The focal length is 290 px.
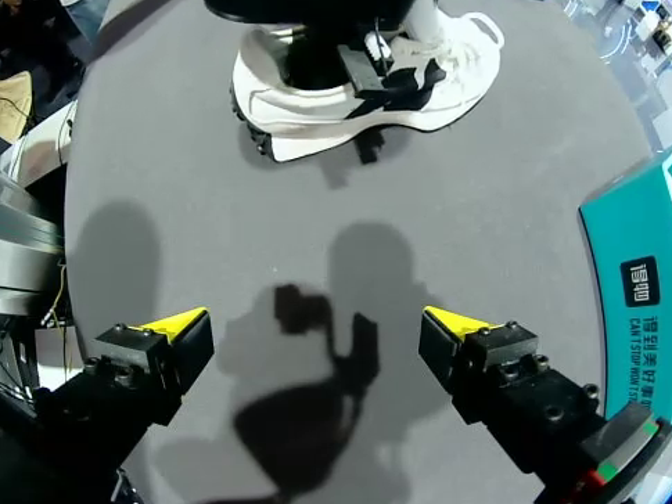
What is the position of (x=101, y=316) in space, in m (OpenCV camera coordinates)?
(-0.244, 0.080, 0.234)

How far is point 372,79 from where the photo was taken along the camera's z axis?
136 mm

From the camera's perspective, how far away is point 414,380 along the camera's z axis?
241 millimetres

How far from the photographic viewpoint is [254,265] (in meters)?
0.250

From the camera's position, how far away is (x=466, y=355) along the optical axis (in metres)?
0.081

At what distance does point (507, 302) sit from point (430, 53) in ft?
0.795

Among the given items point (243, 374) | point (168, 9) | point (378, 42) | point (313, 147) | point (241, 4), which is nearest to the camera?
point (241, 4)

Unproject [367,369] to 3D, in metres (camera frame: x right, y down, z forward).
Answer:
(0.028, 0.103, 0.241)

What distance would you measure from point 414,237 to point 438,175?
6.7 cm

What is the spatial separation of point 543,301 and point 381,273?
18.6 centimetres

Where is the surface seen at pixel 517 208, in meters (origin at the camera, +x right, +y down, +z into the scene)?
(0.192, -0.039, 0.265)

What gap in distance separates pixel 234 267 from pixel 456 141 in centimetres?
25.1

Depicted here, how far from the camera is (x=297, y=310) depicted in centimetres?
24.6

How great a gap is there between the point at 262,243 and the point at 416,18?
0.228 m

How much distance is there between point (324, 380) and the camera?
0.783 ft

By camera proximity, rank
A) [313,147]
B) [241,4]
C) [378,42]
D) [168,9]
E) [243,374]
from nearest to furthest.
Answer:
[241,4], [378,42], [243,374], [313,147], [168,9]

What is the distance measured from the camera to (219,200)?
0.256 m

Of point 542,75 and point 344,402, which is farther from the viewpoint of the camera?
point 542,75

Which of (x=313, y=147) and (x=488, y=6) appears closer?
(x=313, y=147)

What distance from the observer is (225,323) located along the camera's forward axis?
0.794 feet

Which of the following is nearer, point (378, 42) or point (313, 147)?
point (378, 42)

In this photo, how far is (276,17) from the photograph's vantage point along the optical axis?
0.346 feet

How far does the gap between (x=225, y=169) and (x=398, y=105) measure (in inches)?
6.92
